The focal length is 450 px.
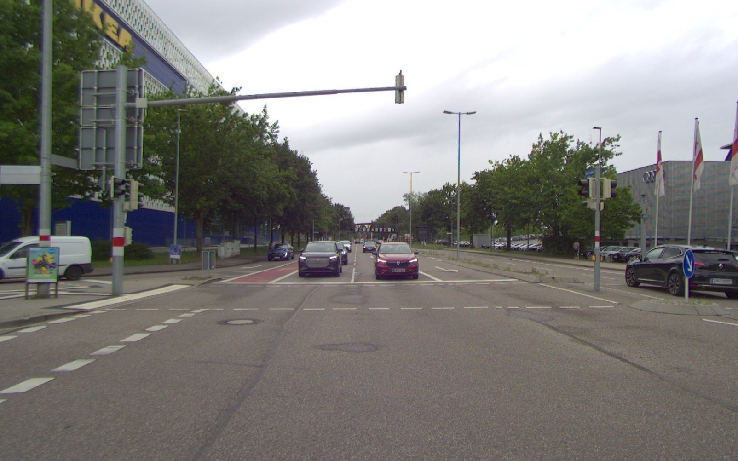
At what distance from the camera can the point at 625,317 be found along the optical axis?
852 cm

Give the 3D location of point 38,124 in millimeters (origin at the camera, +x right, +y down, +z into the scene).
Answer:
(-16386, -5054, 22382)

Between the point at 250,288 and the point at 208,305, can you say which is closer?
the point at 208,305

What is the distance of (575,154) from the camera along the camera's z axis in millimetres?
44344

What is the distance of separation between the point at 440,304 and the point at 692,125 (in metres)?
26.1

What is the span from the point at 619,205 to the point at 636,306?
100ft

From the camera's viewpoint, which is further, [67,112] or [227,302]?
[67,112]

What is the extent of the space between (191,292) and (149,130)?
2332 cm

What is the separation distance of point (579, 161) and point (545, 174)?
381 cm

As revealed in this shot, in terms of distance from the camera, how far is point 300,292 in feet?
40.4

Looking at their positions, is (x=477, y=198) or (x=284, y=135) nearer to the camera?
(x=477, y=198)

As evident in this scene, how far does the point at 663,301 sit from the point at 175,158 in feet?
101

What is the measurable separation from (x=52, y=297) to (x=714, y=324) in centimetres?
1391

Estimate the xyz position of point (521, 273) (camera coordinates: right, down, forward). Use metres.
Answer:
(5.75, 1.58, 17.08)

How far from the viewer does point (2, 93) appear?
2203 centimetres

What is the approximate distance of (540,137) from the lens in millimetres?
46889

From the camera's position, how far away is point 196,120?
33.0 meters

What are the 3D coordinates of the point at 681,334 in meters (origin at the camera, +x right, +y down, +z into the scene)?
(4.86, 1.55, 7.07)

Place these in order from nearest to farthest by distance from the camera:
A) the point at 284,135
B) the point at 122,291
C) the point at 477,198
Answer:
the point at 122,291 → the point at 477,198 → the point at 284,135

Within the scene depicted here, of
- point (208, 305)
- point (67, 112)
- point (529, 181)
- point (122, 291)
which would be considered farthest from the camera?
point (529, 181)

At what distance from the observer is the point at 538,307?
967cm

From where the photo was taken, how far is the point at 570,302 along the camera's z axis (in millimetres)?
10350

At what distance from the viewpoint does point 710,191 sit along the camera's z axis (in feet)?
187
